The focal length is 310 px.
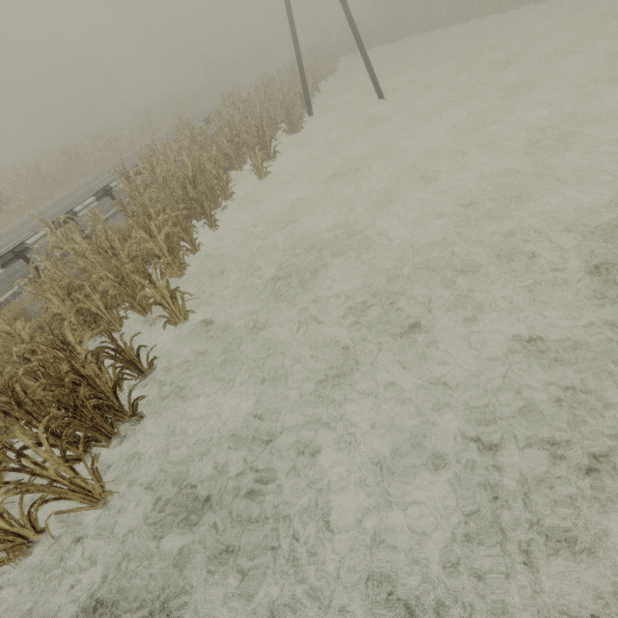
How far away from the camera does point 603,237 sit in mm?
5367

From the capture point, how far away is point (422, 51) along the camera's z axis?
2677 cm

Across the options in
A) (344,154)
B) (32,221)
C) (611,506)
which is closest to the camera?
(611,506)

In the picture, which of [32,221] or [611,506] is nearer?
[611,506]

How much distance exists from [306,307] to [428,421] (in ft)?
9.71

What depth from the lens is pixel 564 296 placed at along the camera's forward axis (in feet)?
15.3

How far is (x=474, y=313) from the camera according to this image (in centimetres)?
486

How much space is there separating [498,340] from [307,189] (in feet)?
25.6

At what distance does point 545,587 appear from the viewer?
8.49 ft

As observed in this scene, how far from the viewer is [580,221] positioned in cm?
580

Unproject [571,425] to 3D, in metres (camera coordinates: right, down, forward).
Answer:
(2.89, 1.28, 3.41)

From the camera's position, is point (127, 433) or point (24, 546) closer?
point (24, 546)

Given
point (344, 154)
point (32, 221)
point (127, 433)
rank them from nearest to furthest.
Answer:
1. point (127, 433)
2. point (344, 154)
3. point (32, 221)

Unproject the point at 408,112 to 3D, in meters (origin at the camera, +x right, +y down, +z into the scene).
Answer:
(4.49, -8.83, 13.88)

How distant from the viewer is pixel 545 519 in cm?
290

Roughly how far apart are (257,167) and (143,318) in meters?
6.72

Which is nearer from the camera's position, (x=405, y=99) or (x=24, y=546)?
(x=24, y=546)

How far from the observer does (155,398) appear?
16.9 feet

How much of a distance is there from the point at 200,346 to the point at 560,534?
5.47 meters

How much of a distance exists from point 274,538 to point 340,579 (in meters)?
0.77

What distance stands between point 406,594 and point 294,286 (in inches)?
195
